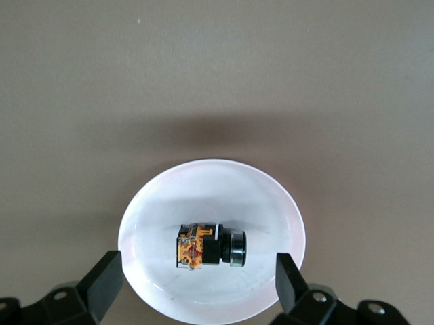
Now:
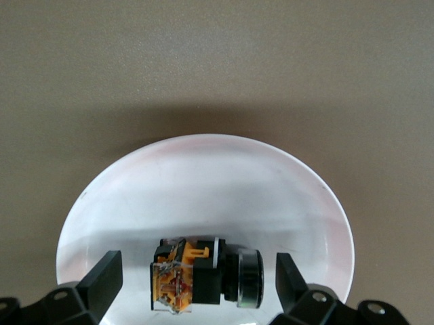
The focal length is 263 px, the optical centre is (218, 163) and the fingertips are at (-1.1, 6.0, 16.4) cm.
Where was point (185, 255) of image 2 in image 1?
[197, 233]
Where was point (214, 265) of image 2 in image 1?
[215, 238]
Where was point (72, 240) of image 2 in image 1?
[127, 223]
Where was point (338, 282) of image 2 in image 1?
[297, 252]
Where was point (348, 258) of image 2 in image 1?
[301, 237]
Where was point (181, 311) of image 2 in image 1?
[195, 268]
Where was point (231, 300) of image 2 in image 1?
[226, 261]
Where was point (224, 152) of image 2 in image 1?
[222, 169]
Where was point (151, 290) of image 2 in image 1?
[177, 254]
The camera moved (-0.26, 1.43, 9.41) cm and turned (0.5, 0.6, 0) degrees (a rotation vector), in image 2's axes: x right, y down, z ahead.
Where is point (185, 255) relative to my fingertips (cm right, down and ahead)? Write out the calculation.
In image 1: (197, 233)
Lens distortion: small
With the camera's turn undone = (197, 233) rotated by (-0.5, -0.6, 0) degrees = (194, 236)
Disparity in y = 236 − 255 = -19 px
Pixels from centre = 236 − 163 = 73 px
Depth = (focal length × move down − pixels from centre × move ahead) ÷ disparity = (263 × 1.43 − 73 × 9.41) ÷ (-19) = (376.09 − 686.93) ÷ (-19) = -310.84 ÷ (-19) = 16.4 cm
Right of the camera = (x − centre x) × depth ÷ focal length = (185 − 218) × 16.4 ÷ 263 = -2.1 cm
Down from the camera = (y − centre y) × depth ÷ focal length = (255 − 163) × 16.4 ÷ 263 = 5.7 cm
Offset = (right, down, depth) − fingertips = (-2.1, 5.7, 16.4) − (-1.1, 6.0, 16.4) = (-1.0, -0.3, 0.0) cm
Between the fingers? yes
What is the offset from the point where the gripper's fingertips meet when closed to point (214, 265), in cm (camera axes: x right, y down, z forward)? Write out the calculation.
In image 1: (215, 238)
Lens distortion: small
With the camera's turn undone = (215, 238) rotated by (-0.5, -0.6, 0) degrees = (212, 241)
Disparity in y = 241 − 265 = -24 px
Pixels from centre = 241 − 163 = 78 px
Depth = (focal length × move down − pixels from centre × move ahead) ÷ disparity = (263 × 1.43 − 78 × 9.41) ÷ (-24) = (376.09 − 733.98) ÷ (-24) = -357.89 ÷ (-24) = 14.9 cm
Right of the camera = (x − centre x) × depth ÷ focal length = (214 − 218) × 14.9 ÷ 263 = -0.2 cm
Down from the camera = (y − centre y) × depth ÷ focal length = (265 − 163) × 14.9 ÷ 263 = 5.8 cm
Offset = (right, down, depth) − fingertips = (-0.2, 5.8, 14.9) − (-1.1, 6.0, 16.4) = (0.9, -0.2, -1.5) cm
Between the fingers? yes
